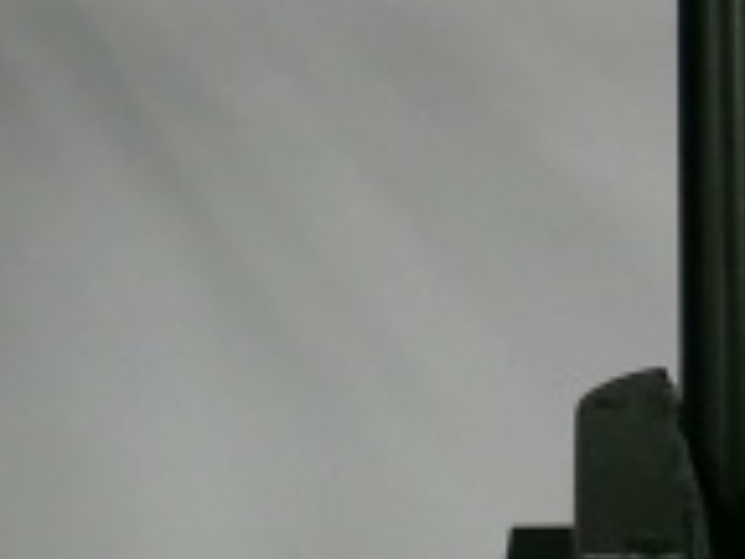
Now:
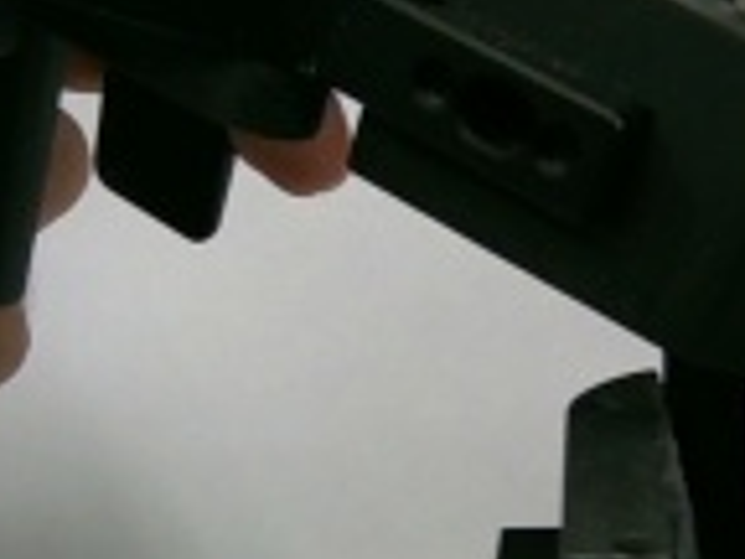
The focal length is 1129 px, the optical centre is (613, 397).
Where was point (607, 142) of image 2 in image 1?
moved
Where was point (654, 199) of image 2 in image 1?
moved
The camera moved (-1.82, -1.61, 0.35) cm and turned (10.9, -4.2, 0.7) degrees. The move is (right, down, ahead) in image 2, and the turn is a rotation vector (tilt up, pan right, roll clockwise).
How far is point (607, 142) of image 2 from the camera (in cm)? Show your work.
Match in image 1: it moved, so can't triangulate
Depth by eye ≈ 9.1 cm
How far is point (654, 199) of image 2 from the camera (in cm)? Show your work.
Match in image 1: it moved, so can't triangulate
Depth by eye ≈ 9.3 cm
